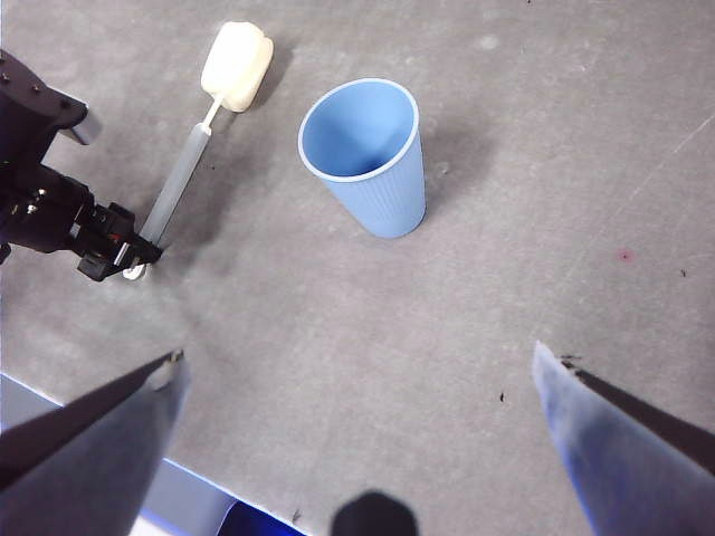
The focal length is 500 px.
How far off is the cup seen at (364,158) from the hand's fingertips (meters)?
0.278 m, roughly.

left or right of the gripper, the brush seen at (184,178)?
That's left.

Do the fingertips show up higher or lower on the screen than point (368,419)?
In the shot, the fingertips appear higher than point (368,419).

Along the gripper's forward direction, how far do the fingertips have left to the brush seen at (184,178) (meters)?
Roughly 0.353 m.

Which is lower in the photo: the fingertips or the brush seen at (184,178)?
In the photo, the fingertips appear lower than the brush seen at (184,178).

